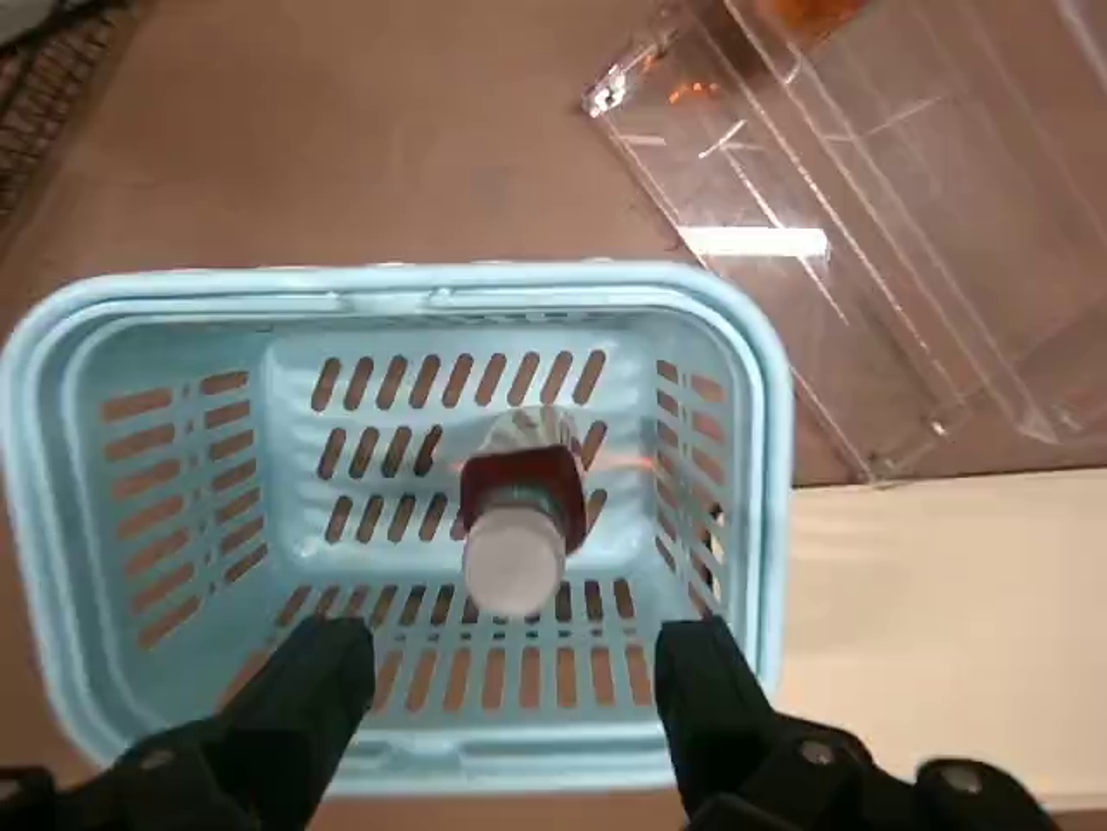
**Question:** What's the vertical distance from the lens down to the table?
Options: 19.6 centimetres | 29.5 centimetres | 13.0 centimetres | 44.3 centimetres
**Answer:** 44.3 centimetres

